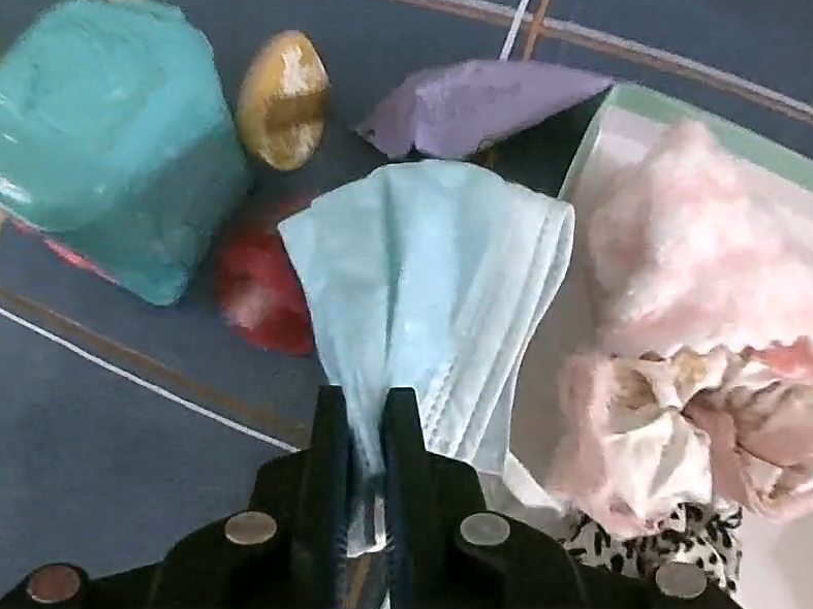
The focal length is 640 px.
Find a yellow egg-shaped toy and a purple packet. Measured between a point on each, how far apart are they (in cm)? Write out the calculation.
Yellow egg-shaped toy: pixel (284, 115), depth ≈ 23.5 cm
Purple packet: pixel (471, 108), depth ≈ 22.0 cm
Difference across the image ≈ 6.8 cm
Depth difference = 23.5 − 22.0 = 1.5 cm
Straight-line distance = √(difference across the image² + depth difference²) = √(6.8² + 1.5²) = 7.0 cm
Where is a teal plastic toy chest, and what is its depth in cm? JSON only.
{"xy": [107, 151], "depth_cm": 17.0}
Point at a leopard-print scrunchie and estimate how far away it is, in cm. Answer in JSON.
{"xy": [656, 542], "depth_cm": 15.7}
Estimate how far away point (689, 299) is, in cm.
16.1
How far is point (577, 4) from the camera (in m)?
0.292
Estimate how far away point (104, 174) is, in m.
0.168
